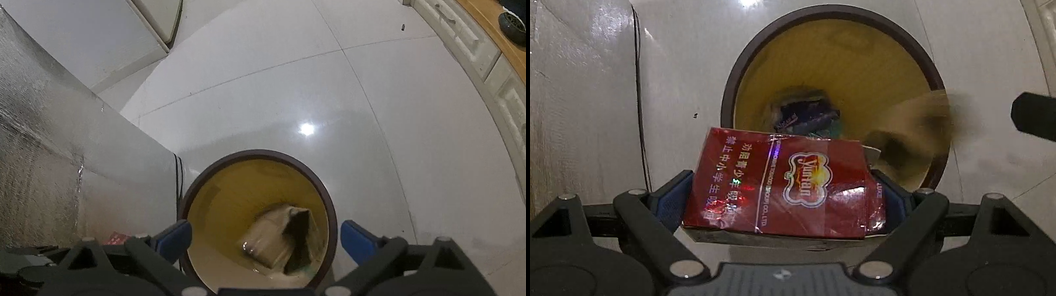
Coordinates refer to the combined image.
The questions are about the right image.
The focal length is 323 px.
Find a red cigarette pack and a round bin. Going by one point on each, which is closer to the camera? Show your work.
Red cigarette pack: at (783, 185), depth ~ 12.6 cm
Round bin: at (735, 83), depth ~ 30.4 cm
Compare the depths: 12.6 < 30.4
Closer to the camera: red cigarette pack
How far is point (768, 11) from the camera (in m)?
0.601
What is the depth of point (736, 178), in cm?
12.9
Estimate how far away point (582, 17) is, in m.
0.291
